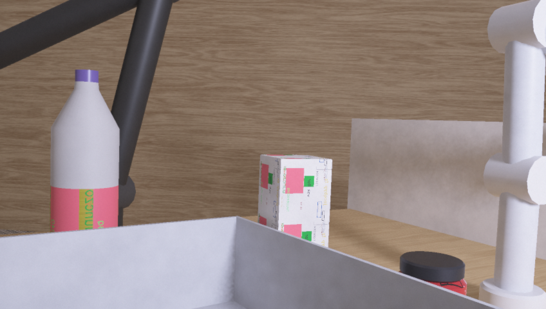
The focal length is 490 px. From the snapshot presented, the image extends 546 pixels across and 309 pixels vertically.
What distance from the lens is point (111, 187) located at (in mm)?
667

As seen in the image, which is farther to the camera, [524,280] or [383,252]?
[383,252]

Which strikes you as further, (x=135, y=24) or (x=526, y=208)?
(x=135, y=24)

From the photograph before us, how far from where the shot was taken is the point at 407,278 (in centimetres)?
43.4

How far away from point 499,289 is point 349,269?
30.5 cm

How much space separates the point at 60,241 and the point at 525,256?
58.9 centimetres

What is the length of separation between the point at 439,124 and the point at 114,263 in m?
0.881

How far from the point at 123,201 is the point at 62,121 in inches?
8.74

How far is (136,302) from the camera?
60.3cm

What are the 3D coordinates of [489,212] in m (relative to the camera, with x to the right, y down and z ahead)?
(0.476, 0.128, 1.088)

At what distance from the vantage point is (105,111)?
0.665 meters

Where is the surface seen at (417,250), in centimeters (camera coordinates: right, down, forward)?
(29.8, 19.7, 101.8)

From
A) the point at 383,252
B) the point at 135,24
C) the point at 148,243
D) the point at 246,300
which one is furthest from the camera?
the point at 383,252

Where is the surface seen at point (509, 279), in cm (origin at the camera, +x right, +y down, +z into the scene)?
(32.2, 17.0, 67.1)

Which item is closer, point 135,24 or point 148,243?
point 148,243

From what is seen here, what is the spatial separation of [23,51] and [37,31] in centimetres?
4.4

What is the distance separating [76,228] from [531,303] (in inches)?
23.77

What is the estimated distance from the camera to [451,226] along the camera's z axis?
117.4cm

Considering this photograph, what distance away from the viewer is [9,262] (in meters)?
0.520

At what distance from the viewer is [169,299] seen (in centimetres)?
62.8

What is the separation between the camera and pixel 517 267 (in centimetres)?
66.6

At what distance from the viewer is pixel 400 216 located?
1.313m

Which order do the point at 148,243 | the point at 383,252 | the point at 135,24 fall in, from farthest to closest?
the point at 383,252 → the point at 135,24 → the point at 148,243
